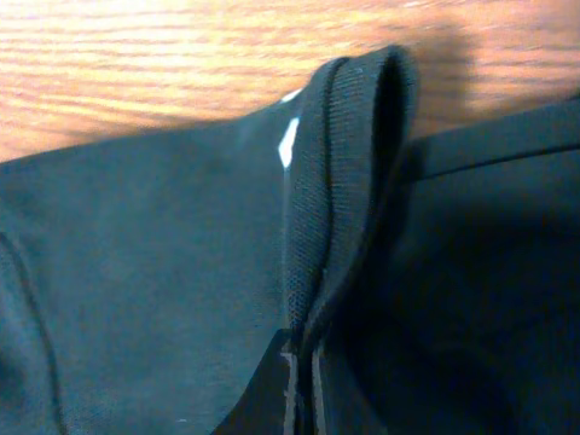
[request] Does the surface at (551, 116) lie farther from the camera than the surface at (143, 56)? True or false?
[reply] False.
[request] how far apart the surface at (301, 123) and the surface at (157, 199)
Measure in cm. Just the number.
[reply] 7.7
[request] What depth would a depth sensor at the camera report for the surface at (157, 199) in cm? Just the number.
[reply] 16.0
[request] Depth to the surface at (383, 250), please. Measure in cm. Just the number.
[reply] 11.6
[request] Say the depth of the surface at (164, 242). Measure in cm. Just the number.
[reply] 15.8
